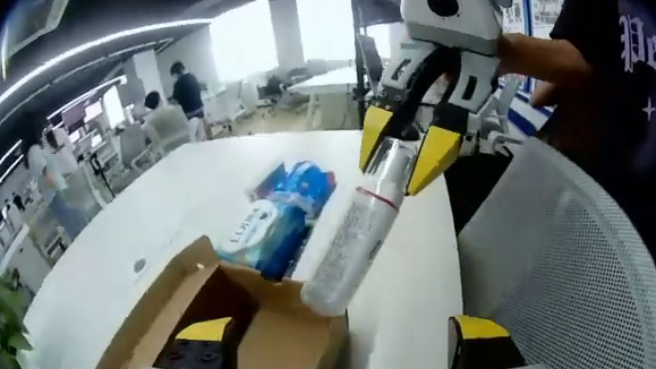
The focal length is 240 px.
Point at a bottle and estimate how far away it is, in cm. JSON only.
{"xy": [350, 243], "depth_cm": 13.9}
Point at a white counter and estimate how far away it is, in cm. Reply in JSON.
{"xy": [169, 226], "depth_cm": 47.5}
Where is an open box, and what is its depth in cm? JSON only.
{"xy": [254, 351], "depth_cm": 25.1}
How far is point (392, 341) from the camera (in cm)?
25.5
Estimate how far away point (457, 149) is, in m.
0.13
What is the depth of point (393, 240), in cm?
38.6
